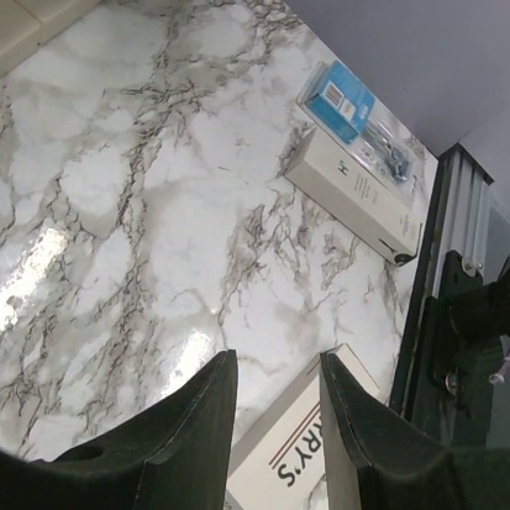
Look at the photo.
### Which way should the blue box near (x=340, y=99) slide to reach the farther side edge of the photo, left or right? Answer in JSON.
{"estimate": "left"}

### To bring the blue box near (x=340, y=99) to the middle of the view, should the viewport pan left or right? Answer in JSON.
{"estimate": "right"}

